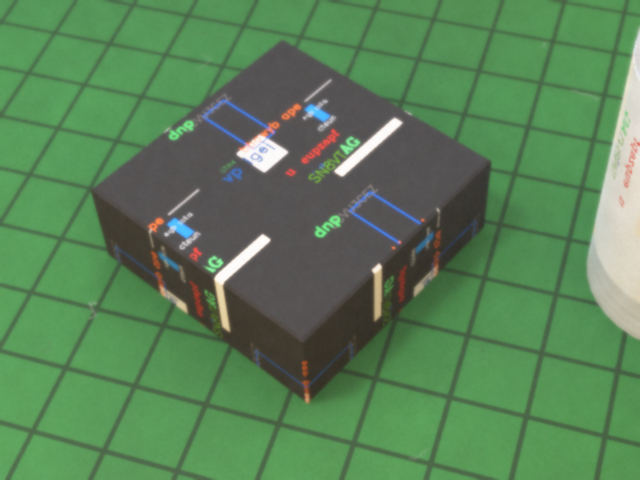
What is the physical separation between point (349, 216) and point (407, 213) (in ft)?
0.049

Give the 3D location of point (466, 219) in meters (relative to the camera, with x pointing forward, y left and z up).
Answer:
(0.336, -0.040, 0.006)

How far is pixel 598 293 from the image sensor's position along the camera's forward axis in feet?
1.086

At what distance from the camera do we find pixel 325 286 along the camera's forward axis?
30.3cm

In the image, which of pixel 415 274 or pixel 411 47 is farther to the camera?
pixel 411 47

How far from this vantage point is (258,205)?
12.60 inches

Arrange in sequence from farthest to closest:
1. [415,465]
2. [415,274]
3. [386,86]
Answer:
[386,86] → [415,274] → [415,465]

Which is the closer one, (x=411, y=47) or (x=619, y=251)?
(x=619, y=251)

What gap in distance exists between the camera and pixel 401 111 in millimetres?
340

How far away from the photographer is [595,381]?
1.043ft

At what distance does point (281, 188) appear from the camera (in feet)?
1.062

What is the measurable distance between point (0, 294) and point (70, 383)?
38 millimetres

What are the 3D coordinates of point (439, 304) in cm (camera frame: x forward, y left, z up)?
(33.5, -3.3, -1.8)

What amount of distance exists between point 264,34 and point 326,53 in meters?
0.023

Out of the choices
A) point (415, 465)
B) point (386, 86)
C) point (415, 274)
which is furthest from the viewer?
point (386, 86)

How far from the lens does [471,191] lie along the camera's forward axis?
0.328 m

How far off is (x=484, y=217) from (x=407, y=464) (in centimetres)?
7.9

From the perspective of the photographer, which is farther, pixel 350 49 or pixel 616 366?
pixel 350 49

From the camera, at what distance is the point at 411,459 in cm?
30.6

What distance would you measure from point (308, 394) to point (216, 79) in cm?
12.5

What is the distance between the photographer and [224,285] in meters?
0.305

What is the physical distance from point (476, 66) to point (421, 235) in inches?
3.79

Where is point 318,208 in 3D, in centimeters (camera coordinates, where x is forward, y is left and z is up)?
(31.9, 0.0, 0.8)
